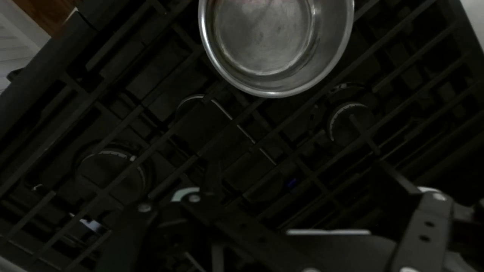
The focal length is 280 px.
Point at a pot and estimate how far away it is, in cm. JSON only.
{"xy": [264, 37], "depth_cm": 35.2}
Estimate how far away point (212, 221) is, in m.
0.095
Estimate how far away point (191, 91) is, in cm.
41.8
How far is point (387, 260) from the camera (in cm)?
7.9
